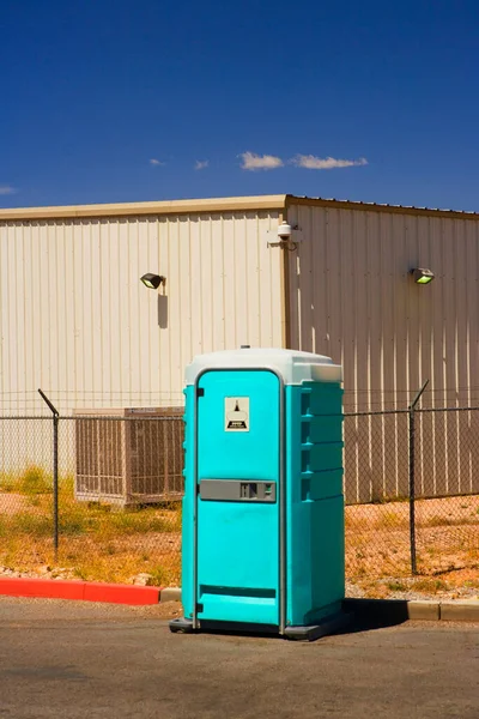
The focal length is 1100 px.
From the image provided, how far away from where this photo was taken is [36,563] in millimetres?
12195

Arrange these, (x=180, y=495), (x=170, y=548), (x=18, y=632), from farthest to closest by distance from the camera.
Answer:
(x=180, y=495)
(x=170, y=548)
(x=18, y=632)

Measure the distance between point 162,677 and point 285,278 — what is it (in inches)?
433

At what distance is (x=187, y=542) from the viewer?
9047 mm

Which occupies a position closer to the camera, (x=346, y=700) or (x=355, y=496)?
(x=346, y=700)

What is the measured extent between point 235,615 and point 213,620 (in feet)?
0.64

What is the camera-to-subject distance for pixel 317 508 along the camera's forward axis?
8.85 m

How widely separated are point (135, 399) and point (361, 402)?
387 centimetres

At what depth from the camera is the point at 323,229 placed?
18.3 m

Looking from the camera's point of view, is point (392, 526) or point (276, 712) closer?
point (276, 712)

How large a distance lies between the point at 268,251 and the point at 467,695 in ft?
38.7

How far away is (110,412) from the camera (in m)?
17.6

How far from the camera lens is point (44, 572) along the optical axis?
38.1 ft

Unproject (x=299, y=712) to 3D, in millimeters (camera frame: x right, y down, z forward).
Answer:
(360, 2097, 6520)

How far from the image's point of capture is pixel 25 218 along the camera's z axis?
20047 millimetres

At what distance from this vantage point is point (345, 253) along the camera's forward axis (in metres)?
18.5

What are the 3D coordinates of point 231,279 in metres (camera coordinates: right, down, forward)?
(-0.13, -1.33, 18.25)

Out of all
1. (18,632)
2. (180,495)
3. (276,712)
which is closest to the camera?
(276,712)

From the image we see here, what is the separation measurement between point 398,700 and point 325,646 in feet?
5.59

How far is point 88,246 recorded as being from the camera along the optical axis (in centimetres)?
1947

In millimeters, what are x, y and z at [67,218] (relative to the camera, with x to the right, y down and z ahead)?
(-3081, -2523, 19656)

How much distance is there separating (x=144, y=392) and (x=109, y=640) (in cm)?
1037
